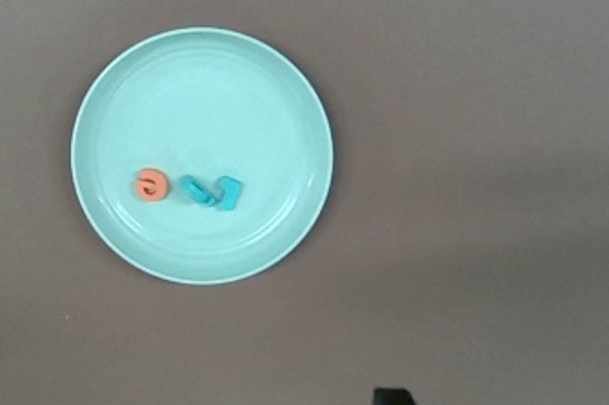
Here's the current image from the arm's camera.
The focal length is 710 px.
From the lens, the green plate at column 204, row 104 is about 54.6 centimetres away.
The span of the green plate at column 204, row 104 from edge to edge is 19.7 centimetres.
